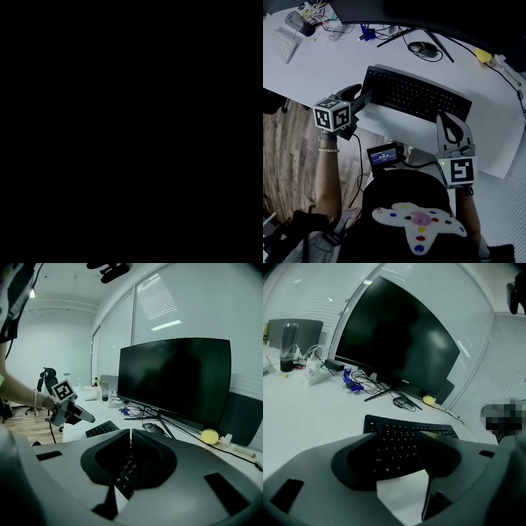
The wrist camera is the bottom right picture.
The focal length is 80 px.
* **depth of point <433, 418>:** 0.431 m
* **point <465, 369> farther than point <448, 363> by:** 0.189 m
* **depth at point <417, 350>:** 0.311 m
